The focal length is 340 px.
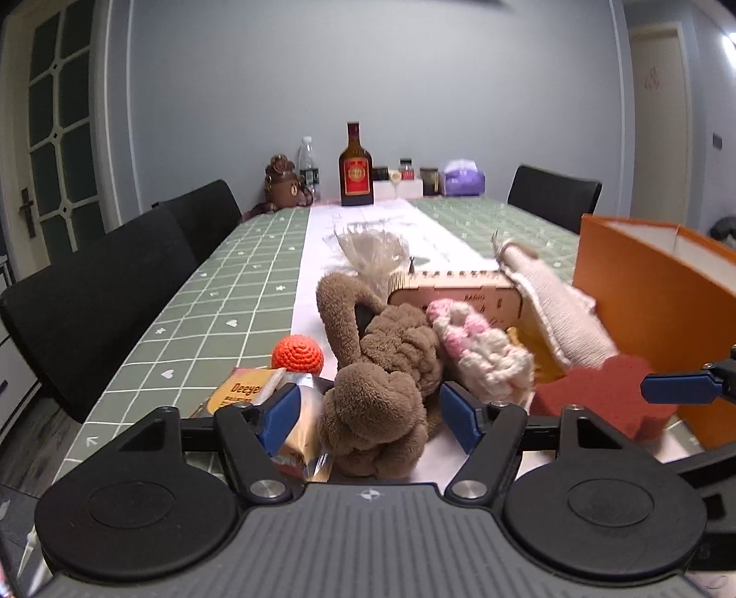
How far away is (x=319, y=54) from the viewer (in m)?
0.91

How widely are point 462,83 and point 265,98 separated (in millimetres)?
690

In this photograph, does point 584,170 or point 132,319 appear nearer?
point 132,319

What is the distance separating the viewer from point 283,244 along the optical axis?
2.204 ft

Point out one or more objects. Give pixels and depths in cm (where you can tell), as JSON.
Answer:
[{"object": "snack packet", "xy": [257, 396]}, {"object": "brown plush toy", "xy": [377, 391], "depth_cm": 15.9}, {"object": "orange crocheted ball", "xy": [296, 352], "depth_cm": 25.2}, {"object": "bottle", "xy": [354, 170], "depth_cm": 94.3}]

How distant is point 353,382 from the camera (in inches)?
6.44

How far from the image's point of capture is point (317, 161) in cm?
107.5

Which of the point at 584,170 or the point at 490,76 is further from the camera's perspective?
the point at 584,170

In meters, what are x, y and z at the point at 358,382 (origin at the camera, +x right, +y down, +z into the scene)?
(-0.006, 0.037, 0.163)

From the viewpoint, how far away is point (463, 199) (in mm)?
1041

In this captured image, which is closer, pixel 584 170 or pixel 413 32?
pixel 413 32

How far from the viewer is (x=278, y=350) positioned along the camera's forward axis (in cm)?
25.5

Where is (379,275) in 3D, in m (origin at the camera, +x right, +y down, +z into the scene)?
(0.010, -0.030, 0.334)

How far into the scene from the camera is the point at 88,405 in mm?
249

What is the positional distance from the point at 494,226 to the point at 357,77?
70.7cm

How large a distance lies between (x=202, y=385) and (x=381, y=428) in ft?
0.66

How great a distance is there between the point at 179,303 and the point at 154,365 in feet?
0.51

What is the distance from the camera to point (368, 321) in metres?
0.23
